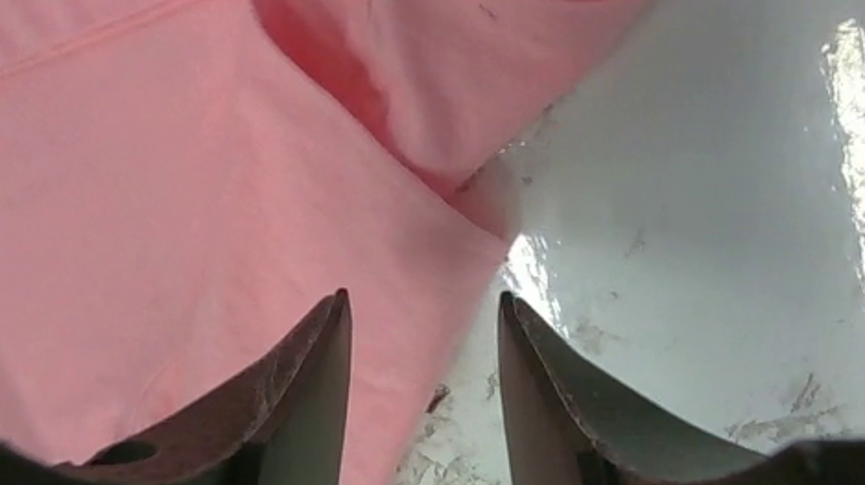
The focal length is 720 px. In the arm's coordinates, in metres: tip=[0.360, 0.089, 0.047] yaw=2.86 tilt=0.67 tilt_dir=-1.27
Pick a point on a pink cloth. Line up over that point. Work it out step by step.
Pink cloth: pixel (200, 35)
Going straight down, the gripper lands at: (475, 261)
Offset right in the image ≈ -0.076 m
Offset up in the image ≈ 0.052 m
Image right, in the arm's axes = (cos(yaw), sin(yaw)) = (cos(2.86), sin(2.86)) = (-0.961, 0.278)
Image up, in the arm's axes = (-sin(yaw), cos(yaw)) = (-0.278, -0.961)
Move = offset right * image right + offset up * image up = -0.076 * (-0.961, 0.278) + 0.052 * (-0.278, -0.961) = (0.059, -0.071) m
Target = tip + move = (0.360, 0.089) + (0.059, -0.071) = (0.419, 0.018) m
Distance to move = sqrt(0.059^2 + (-0.071)^2) = 0.092 m
Lined up before the move (within 0.02 m)? 0.092 >= 0.02, so no
